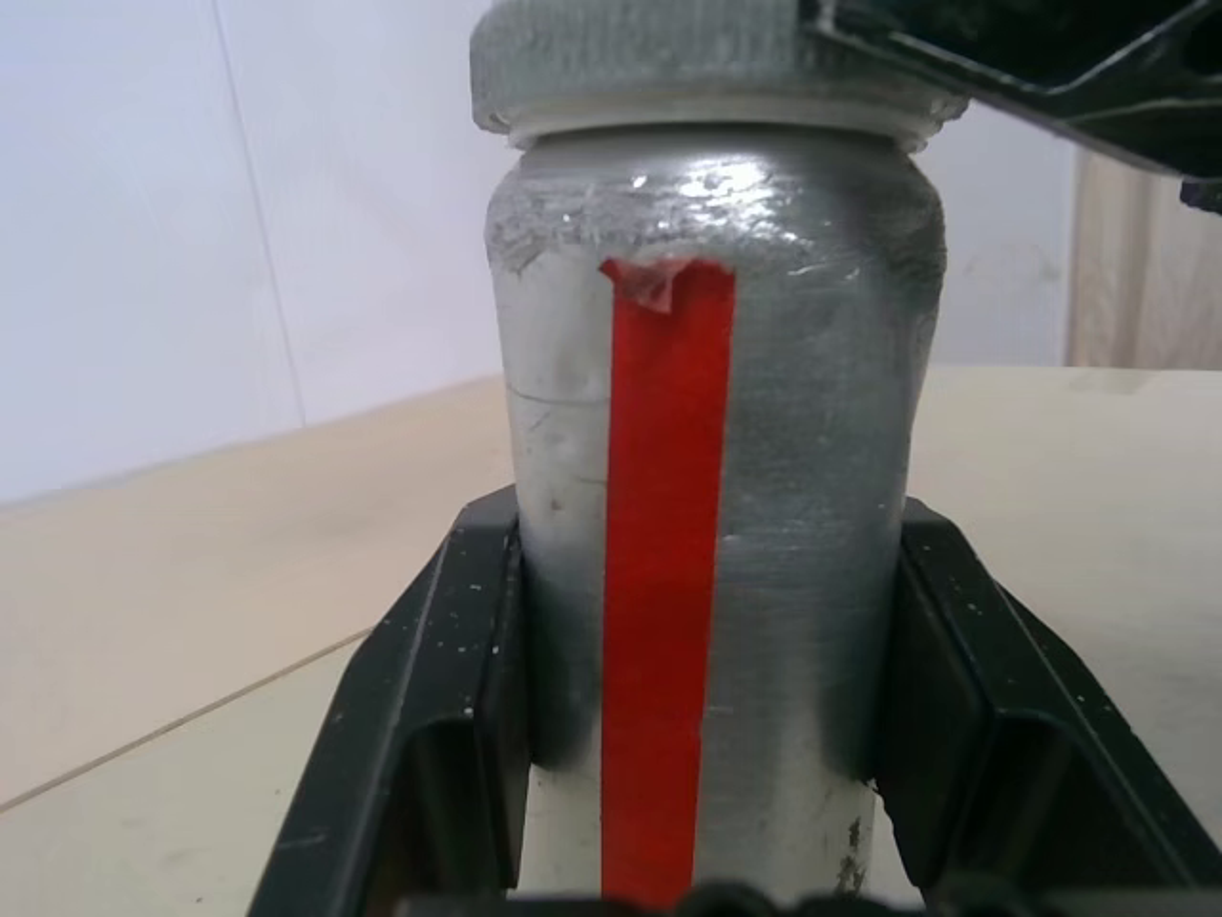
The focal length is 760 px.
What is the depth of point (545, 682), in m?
0.077
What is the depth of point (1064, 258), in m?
0.845
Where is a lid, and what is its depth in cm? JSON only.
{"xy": [652, 67], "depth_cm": 5.5}
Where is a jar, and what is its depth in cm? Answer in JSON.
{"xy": [709, 476], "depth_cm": 6.1}
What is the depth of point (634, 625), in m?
0.066
